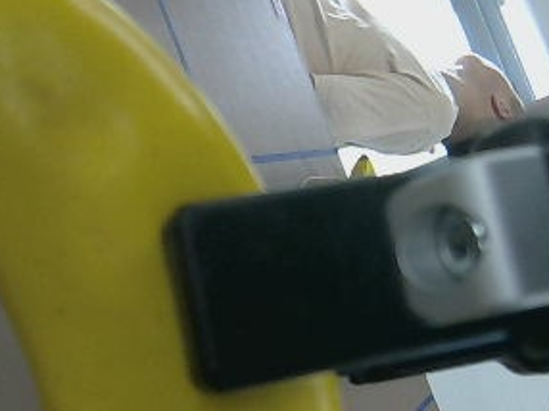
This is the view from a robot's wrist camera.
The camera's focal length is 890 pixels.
The surface at column 192, row 12 sits 110.8 cm from the camera.
The surface at column 110, row 325 sits 10.3 cm from the camera.
The depth of the surface at column 208, row 175 is 10.7 cm.
